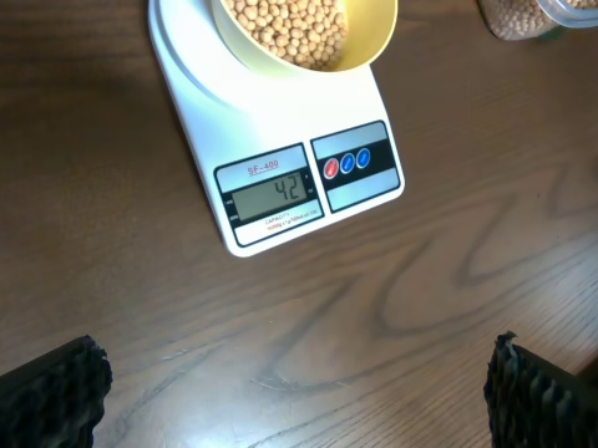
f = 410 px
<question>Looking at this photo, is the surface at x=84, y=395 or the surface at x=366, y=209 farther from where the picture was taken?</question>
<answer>the surface at x=366, y=209</answer>
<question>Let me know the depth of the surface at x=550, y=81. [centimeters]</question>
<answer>43.1 cm</answer>
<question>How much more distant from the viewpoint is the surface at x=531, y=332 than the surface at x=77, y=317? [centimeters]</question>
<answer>13.9 cm</answer>
